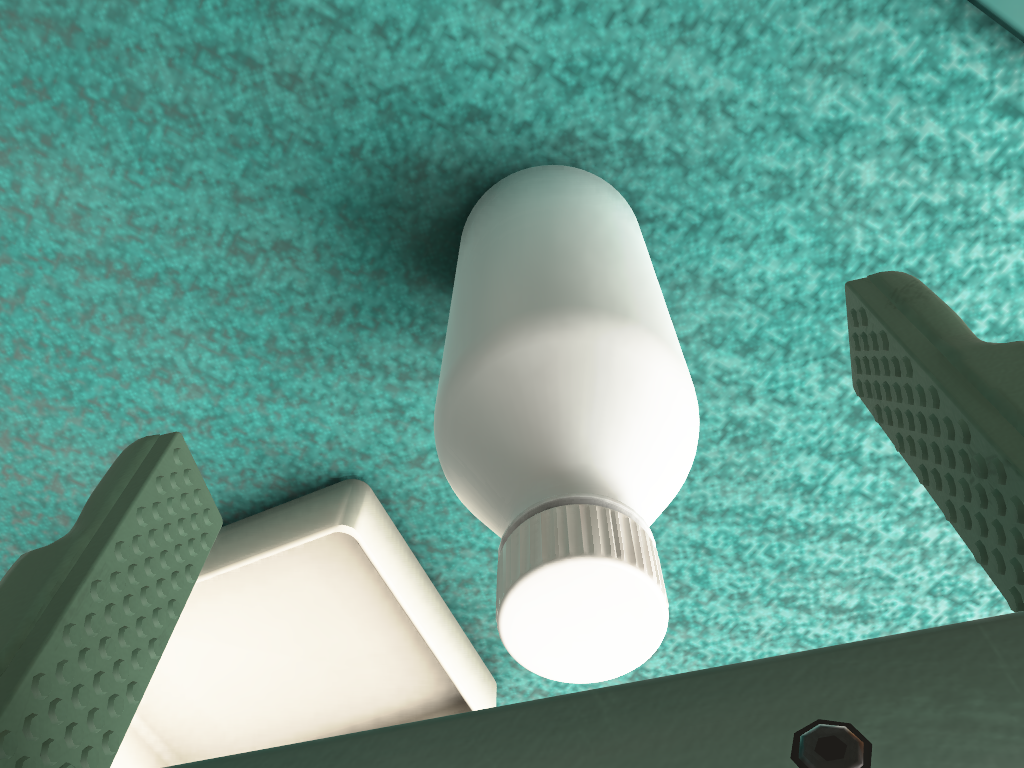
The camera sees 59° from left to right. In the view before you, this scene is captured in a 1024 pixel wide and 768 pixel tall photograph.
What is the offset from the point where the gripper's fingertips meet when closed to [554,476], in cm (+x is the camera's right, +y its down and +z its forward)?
(0.9, 1.5, 3.3)

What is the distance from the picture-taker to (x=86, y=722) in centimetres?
11.3

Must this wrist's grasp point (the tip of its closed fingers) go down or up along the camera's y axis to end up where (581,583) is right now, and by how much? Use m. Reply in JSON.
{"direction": "down", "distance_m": 0.031}

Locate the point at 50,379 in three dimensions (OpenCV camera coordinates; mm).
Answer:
(-183, -2, 361)

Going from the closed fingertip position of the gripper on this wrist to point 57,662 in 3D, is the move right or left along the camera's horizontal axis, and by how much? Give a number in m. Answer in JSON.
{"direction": "left", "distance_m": 0.055}

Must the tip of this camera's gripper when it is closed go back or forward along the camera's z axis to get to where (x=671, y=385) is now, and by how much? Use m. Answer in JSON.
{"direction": "forward", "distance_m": 0.055}

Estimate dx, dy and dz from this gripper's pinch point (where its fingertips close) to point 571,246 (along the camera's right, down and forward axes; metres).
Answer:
(0.016, -0.041, 0.092)

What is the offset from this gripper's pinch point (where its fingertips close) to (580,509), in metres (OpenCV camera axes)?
(0.013, 0.020, 0.019)

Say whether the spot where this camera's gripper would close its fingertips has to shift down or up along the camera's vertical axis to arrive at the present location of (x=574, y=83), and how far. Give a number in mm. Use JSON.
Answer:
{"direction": "up", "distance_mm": 105}

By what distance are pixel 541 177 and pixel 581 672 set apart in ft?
0.581

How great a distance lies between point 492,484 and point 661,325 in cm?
6.1

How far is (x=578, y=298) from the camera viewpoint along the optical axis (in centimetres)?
21.5

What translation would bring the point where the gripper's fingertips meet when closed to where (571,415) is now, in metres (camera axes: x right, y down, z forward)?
(0.012, 0.003, 0.040)

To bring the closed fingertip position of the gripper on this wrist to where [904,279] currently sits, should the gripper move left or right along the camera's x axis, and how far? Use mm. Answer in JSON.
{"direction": "right", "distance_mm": 59}

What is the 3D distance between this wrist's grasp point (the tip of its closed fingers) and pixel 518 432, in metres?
0.042

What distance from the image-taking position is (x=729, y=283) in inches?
13.33

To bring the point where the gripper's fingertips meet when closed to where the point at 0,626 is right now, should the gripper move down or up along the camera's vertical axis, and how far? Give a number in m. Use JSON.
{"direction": "down", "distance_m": 0.026}

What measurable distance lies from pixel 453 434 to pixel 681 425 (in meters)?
0.053

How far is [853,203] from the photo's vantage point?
0.323 meters

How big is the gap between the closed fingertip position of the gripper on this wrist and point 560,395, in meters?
0.044
